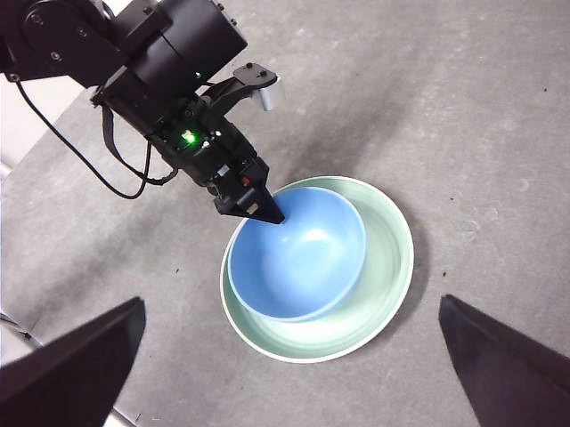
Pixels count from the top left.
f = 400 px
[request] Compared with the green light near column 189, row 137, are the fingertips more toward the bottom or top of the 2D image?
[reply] Bottom
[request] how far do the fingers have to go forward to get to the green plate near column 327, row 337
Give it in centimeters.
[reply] Approximately 20.1 centimeters
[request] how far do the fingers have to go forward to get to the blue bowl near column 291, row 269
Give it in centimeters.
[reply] Approximately 25.9 centimeters
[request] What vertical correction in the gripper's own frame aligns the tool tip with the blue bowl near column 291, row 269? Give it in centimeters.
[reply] Down 13.2 centimeters
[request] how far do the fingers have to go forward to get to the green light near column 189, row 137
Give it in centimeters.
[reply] Approximately 20.7 centimeters
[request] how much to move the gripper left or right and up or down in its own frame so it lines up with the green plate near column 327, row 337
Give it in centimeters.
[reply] Right 3.2 centimeters, down 17.1 centimeters
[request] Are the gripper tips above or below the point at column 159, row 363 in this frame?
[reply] Above
